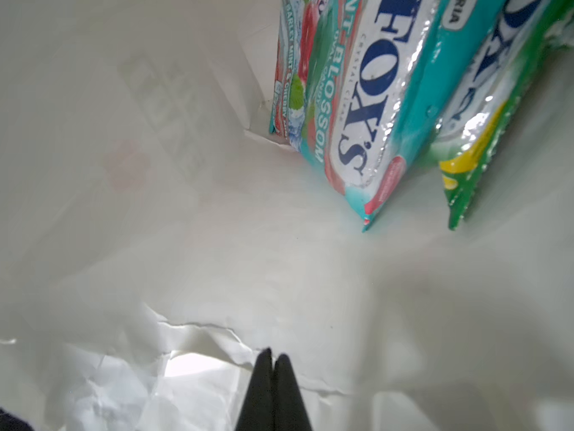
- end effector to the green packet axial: 47mm.
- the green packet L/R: Right.
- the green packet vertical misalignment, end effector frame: Up: 97mm.
